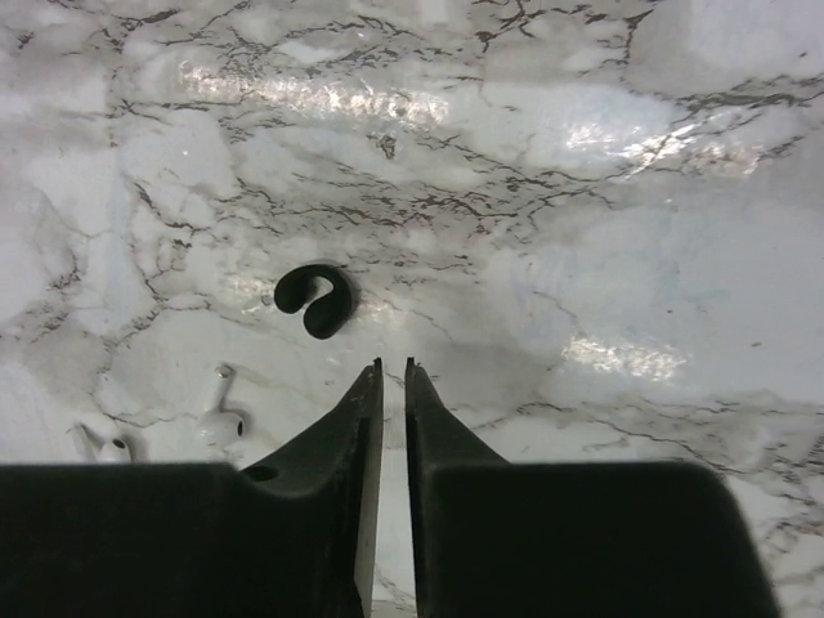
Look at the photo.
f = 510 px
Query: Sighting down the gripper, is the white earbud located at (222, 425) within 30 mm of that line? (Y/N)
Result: N
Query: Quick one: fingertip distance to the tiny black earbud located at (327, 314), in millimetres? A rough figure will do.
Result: ~37 mm
